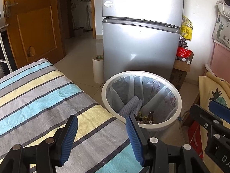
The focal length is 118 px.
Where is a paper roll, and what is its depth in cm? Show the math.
Pixel: (98, 68)
Endpoints: (97, 55), (98, 83)
Size in the image = √((98 − 97)² + (83 − 55)²) = 28 px
Real size ≈ 27.3 cm
Depth = focal length × real size ÷ size in the image = 118 × 27.3 ÷ 28 = 115.0 cm
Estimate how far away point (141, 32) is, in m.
0.597
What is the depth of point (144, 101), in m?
0.467
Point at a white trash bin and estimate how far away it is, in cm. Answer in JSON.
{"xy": [142, 75], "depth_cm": 41.8}
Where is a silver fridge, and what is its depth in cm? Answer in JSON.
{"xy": [140, 29], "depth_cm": 58.9}
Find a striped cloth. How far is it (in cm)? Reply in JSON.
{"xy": [27, 98], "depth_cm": 25.5}
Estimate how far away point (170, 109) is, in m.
0.341
